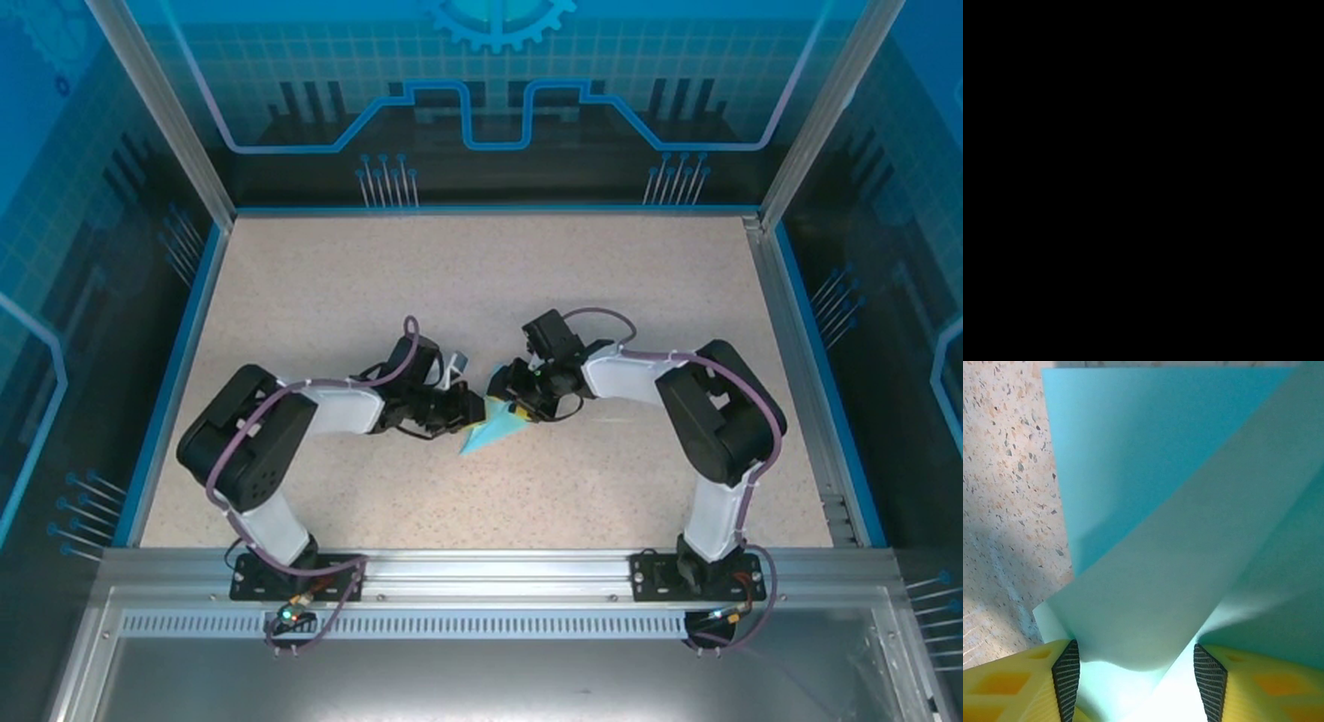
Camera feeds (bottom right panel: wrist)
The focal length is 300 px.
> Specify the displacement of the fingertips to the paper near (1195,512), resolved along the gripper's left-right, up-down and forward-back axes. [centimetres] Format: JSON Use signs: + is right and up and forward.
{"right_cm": 1.3, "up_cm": 4.9, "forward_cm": -0.3}
